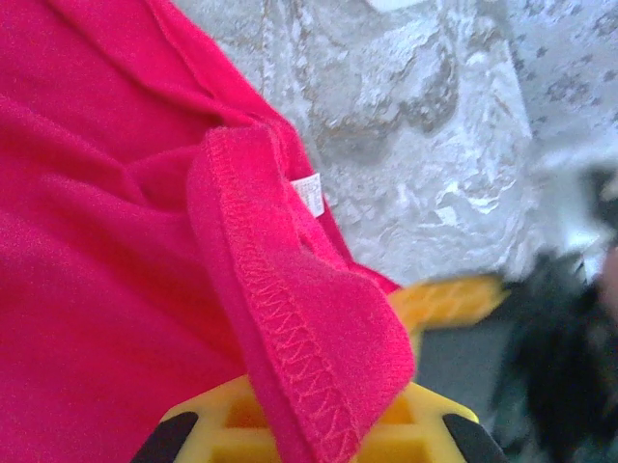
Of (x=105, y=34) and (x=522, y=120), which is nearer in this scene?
(x=105, y=34)

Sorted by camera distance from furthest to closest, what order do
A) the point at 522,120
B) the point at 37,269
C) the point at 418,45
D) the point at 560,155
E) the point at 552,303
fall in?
the point at 560,155 > the point at 522,120 > the point at 418,45 > the point at 37,269 > the point at 552,303

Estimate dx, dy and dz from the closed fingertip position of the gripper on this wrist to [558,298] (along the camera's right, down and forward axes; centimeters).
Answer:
(9.9, -0.8, 6.1)

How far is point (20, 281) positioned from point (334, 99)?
23.1cm

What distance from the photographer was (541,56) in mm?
502

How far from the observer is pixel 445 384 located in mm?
155

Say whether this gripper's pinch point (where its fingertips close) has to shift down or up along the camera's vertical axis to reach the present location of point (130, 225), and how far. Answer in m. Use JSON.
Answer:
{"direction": "up", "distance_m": 0.038}

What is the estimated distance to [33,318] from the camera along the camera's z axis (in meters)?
0.17

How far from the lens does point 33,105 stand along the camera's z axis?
17.8 centimetres

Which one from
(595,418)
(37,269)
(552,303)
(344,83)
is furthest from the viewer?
(344,83)

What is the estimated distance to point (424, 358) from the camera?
0.15 meters

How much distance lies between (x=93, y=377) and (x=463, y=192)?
0.36m

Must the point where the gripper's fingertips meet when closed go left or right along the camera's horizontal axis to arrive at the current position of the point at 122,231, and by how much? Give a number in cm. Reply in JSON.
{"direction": "left", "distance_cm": 9.5}

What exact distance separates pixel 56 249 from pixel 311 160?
16.8 centimetres

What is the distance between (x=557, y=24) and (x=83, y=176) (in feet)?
1.85

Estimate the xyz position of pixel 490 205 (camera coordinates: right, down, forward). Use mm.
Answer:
(199, -29, 425)

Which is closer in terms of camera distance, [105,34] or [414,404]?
[414,404]

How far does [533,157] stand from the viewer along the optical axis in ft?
1.63

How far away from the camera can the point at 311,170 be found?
26.1 centimetres

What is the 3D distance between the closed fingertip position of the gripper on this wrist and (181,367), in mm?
140

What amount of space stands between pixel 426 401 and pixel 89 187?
0.18 meters

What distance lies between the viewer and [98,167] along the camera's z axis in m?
0.19

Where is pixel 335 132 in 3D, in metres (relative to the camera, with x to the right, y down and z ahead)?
(0.017, -0.077, 0.294)

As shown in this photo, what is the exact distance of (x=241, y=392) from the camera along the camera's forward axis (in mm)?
71

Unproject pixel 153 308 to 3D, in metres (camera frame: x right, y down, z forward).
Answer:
(-0.084, 0.040, 0.196)

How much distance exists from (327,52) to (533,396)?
0.26m

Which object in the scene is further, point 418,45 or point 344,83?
point 418,45
